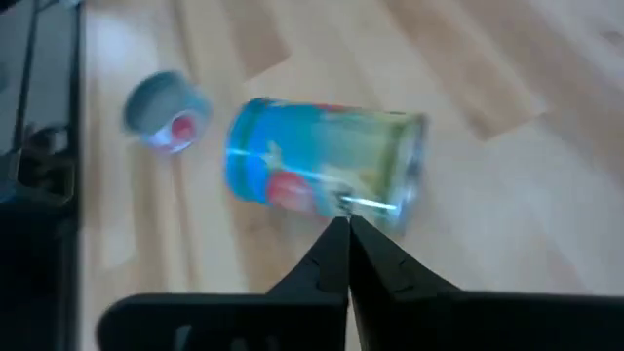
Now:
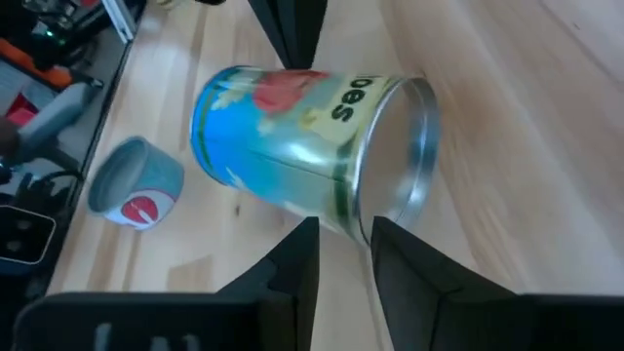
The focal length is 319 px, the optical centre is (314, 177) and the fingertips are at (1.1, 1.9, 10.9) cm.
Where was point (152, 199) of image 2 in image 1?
[193, 115]
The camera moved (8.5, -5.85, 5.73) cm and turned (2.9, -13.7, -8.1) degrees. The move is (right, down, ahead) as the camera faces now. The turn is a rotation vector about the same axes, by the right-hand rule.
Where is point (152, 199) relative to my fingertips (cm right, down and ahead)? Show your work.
Same point in image 1: (193, 115)
Lens distortion: small
With the camera's turn undone = (193, 115) rotated by (-2.9, 13.7, 8.1) degrees = (283, 124)
Parallax in x = 283 − 152 = 131 px
Pixels from centre = 283 − 314 = -31 px
Depth = (focal length × move right − pixels from centre × move ahead) ÷ parallax = (319 × 8.5 − (-31) × 5.73) ÷ 131 = (2711.5 − (-177.63)) ÷ 131 = 2889.13 ÷ 131 = 22.1 cm
Right of the camera = (x − centre x) × depth ÷ focal length = (152 − 314) × 22.1 ÷ 319 = -11.2 cm
Down from the camera = (y − centre y) × depth ÷ focal length = (199 − 177) × 22.1 ÷ 319 = 1.5 cm
Offset = (right, down, depth) − fingertips = (-11.2, 1.5, 22.1) − (1.1, 1.9, 10.9) = (-12.3, -0.4, 11.2) cm
Would the fingertips close on that exact spot? no
